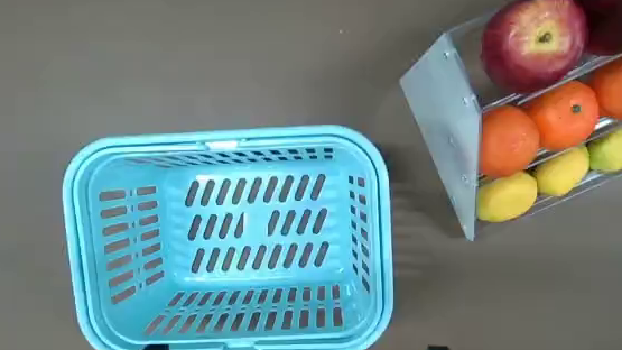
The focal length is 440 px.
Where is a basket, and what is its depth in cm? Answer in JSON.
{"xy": [235, 245], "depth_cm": 61.0}
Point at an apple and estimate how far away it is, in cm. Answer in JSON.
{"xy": [535, 39], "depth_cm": 33.6}
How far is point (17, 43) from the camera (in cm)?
58.4
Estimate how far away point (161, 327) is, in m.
0.49
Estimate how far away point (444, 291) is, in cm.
61.9
